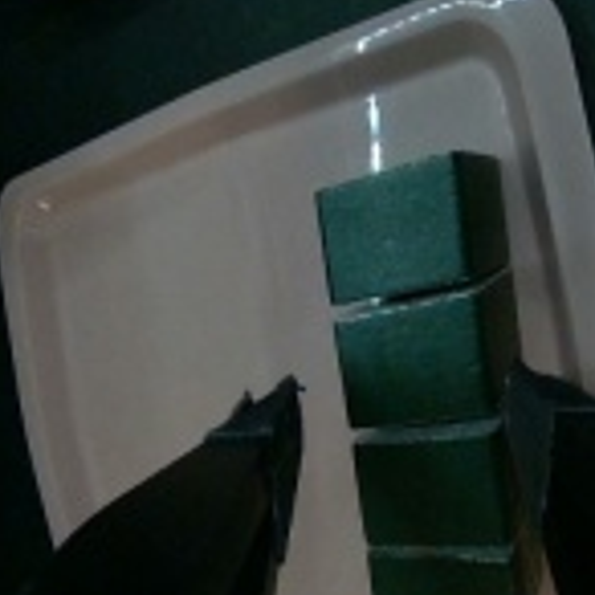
Question: Give me the depth of the point at x=128, y=323.
A. 0.220 meters
B. 0.125 meters
Answer: A. 0.220 meters

Question: Give me the depth of the point at x=128, y=544.
A. 0.176 meters
B. 0.086 meters
Answer: B. 0.086 meters

Question: Give me the depth of the point at x=319, y=478.
A. 0.304 meters
B. 0.186 meters
C. 0.495 meters
Answer: B. 0.186 meters

Question: Give me the depth of the point at x=128, y=197.
A. 0.314 meters
B. 0.212 meters
Answer: B. 0.212 meters

Question: Give me the depth of the point at x=409, y=144.
A. 0.167 meters
B. 0.078 meters
Answer: A. 0.167 meters

